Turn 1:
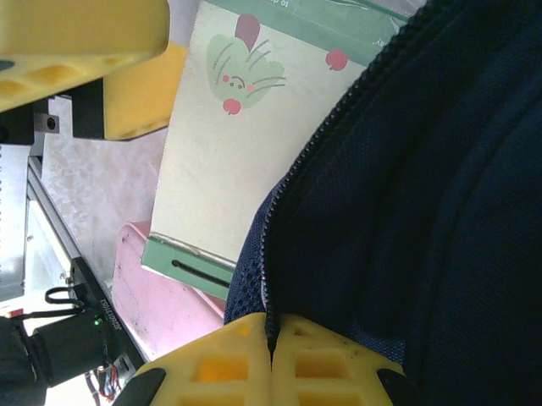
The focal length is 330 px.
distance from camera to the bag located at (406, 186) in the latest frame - 0.11 m
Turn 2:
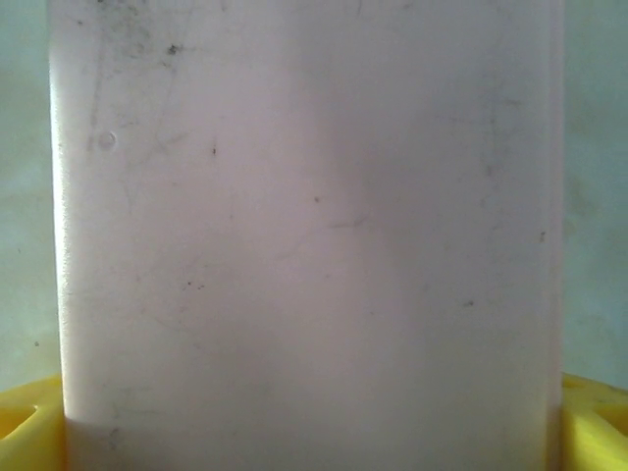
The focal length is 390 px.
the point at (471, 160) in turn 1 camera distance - 0.10 m
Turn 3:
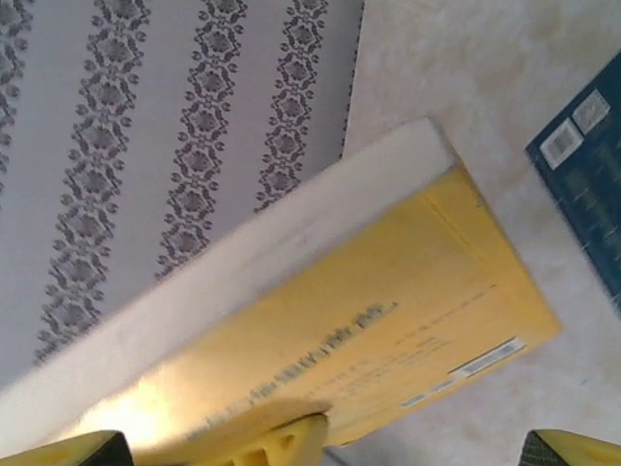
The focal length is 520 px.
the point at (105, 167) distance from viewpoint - 0.70 m
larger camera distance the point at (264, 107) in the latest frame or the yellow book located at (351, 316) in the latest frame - the point at (264, 107) in the latest frame
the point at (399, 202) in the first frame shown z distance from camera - 0.11 m
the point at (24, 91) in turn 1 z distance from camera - 0.08 m
